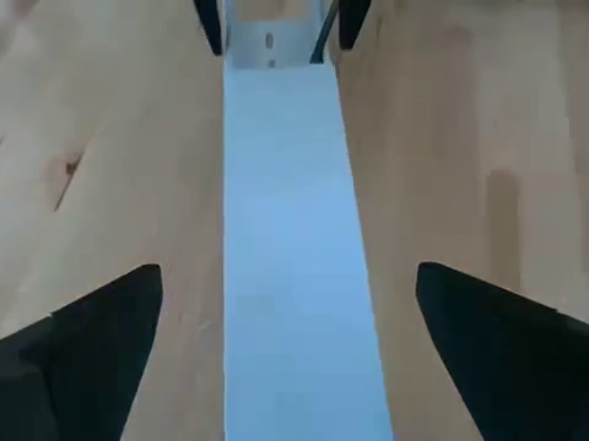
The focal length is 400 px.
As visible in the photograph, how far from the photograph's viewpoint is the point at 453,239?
20.5 cm

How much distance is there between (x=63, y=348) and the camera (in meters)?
0.059

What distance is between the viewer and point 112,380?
74 mm

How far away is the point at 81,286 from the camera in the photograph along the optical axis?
0.605ft

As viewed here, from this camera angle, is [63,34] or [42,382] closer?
[42,382]

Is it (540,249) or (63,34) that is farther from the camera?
(63,34)

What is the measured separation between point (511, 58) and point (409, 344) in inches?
7.52

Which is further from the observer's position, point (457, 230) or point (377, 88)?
point (377, 88)

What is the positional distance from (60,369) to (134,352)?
0.028 meters

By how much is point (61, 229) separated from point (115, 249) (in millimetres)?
33

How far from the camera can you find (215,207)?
0.206 meters

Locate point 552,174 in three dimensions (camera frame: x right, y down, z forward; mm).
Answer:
(134, -24, 224)

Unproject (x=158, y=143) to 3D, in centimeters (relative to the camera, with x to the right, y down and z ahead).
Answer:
(-7.7, -4.4, 22.1)

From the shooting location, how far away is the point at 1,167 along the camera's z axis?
0.690 ft

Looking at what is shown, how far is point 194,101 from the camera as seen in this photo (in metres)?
0.236

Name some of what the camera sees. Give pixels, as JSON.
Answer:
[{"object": "plain white lid", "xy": [292, 246]}]

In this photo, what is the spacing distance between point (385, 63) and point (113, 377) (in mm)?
239

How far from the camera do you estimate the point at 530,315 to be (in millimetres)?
80
